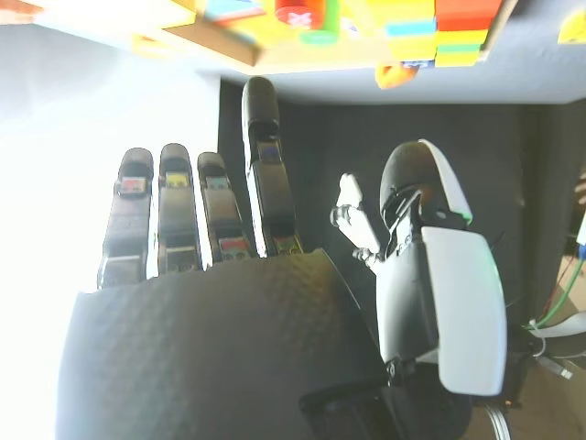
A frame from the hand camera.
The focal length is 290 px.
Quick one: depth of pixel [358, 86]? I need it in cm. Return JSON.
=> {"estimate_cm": 49.9}
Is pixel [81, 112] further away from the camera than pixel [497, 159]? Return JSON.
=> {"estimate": false}
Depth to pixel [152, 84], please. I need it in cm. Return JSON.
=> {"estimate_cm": 40.5}
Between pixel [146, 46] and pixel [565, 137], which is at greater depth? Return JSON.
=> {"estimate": "pixel [565, 137]"}
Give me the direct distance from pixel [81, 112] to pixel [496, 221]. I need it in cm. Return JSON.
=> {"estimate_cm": 99.2}
